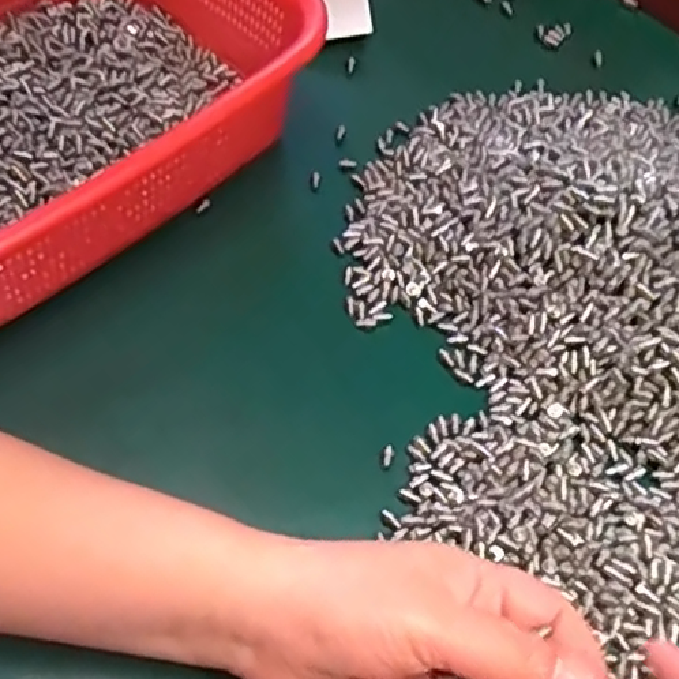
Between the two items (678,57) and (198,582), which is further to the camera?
(678,57)

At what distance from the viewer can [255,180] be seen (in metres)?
0.451

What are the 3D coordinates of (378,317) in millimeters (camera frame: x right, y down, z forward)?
(18, -10, 402)

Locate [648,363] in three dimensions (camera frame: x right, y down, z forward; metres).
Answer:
(0.139, 0.012, 0.377)

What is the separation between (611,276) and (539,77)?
0.176 m

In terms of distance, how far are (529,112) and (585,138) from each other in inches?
1.65

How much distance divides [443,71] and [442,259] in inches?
6.07

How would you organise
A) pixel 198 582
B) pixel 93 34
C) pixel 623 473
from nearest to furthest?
1. pixel 198 582
2. pixel 623 473
3. pixel 93 34

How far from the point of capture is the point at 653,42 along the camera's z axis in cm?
54.0

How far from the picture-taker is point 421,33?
1.750 feet

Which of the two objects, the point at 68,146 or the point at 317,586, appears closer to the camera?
the point at 317,586

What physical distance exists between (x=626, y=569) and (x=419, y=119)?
0.900ft

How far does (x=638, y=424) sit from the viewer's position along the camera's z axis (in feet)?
1.231

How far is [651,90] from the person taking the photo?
0.519m

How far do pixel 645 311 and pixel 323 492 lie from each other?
17.0 cm

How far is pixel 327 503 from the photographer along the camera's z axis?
1.148 feet

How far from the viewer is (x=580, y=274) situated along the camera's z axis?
0.395 meters

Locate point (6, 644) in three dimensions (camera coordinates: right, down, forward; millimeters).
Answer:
(-129, 118, 295)

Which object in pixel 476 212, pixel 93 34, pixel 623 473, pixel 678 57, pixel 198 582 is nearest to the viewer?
pixel 198 582

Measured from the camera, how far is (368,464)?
14.14 inches

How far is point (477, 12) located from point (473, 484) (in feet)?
1.121

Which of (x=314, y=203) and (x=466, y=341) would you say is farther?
(x=314, y=203)

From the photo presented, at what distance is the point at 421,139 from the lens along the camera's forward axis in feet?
1.532
